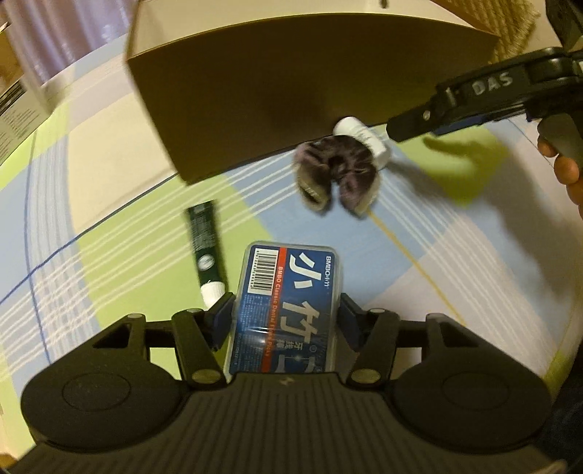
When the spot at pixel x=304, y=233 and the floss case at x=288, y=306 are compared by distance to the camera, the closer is the floss case at x=288, y=306.
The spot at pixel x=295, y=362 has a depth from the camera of 121 mm.
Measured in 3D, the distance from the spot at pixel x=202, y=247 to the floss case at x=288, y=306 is 77 mm.
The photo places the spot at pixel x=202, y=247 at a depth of 176 mm.
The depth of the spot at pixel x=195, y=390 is 55 mm.
